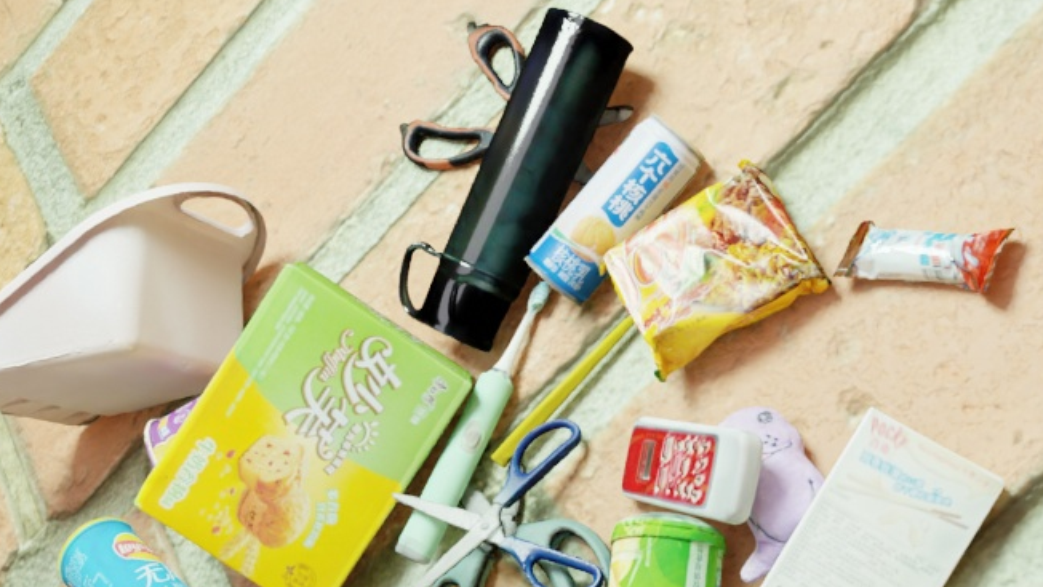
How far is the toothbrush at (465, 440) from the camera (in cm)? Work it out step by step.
Edges: (545, 283), (411, 560)
Real size parallel to the image plane ≈ 21.9 cm
Size in pixels = √((545 − 411)² + (560 − 283)²) = 308 px
Focal length ≈ 1470 px
Depth = focal length × real size / size in pixels = 1470 × 21.9 / 308 = 104.5 cm
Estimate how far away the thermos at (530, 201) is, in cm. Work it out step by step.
Edges: (580, 14), (409, 314)
Real size parallel to the image plane ≈ 24.9 cm
Size in pixels = √((580 − 409)² + (314 − 14)²) = 345 px
Depth = focal length × real size / size in pixels = 1470 × 24.9 / 345 = 106.1 cm
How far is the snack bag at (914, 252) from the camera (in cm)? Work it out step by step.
Edges: (844, 254), (995, 261)
Real size parallel to the image plane ≈ 9.2 cm
Size in pixels = √((995 − 844)² + (261 − 254)²) = 151 px
Depth = focal length × real size / size in pixels = 1470 × 9.2 / 151 = 89.6 cm
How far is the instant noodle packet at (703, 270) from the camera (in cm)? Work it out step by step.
Edges: (628, 312), (793, 220)
Real size parallel to the image plane ≈ 12.3 cm
Size in pixels = √((793 − 628)² + (312 − 220)²) = 189 px
Depth = focal length × real size / size in pixels = 1470 × 12.3 / 189 = 95.7 cm
